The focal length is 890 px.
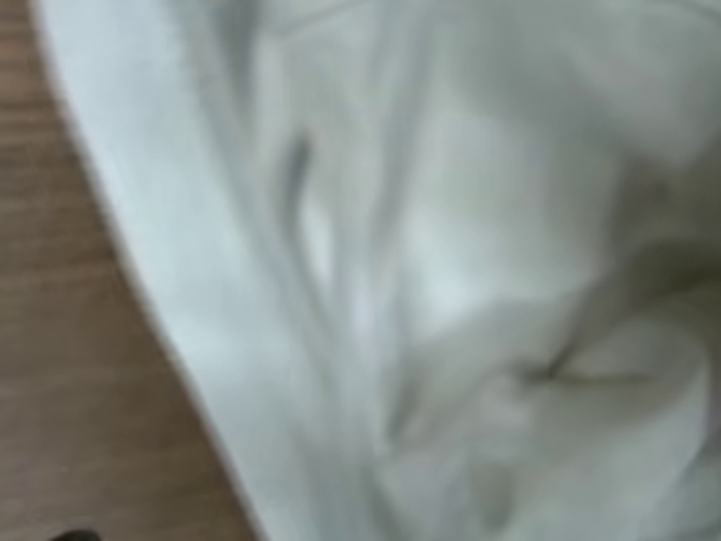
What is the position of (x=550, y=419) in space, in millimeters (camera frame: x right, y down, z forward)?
(33, 26, 153)

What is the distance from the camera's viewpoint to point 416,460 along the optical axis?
15.4 centimetres

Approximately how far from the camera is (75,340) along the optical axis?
146mm

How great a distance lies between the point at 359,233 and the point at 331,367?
0.023 metres

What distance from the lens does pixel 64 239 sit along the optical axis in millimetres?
142

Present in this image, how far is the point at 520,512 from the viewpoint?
0.154m

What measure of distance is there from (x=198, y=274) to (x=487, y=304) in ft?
0.154

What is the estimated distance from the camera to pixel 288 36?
0.140 m

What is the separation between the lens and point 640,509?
157mm

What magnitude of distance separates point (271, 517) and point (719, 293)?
0.090m

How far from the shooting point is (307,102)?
5.60 inches

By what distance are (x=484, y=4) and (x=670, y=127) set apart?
0.039m

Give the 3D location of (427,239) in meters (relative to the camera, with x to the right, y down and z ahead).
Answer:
(0.012, -0.005, 0.148)

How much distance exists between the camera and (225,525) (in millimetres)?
156

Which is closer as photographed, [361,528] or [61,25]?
[61,25]

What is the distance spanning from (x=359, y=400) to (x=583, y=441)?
0.130 feet

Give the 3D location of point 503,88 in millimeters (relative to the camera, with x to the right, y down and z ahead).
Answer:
(24, -30, 145)

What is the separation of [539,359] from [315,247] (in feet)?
0.144

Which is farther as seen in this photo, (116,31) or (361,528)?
(361,528)

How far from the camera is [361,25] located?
14.1cm

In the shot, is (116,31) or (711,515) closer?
(116,31)
